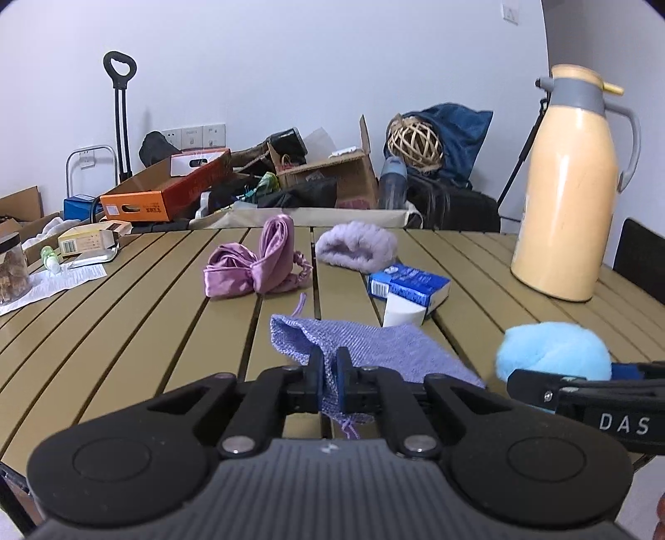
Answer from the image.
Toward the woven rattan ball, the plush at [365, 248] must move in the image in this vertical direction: up.
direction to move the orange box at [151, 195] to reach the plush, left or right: right
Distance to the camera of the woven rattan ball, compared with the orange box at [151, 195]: farther.
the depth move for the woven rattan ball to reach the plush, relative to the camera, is closer
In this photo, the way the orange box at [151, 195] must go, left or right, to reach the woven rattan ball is right.
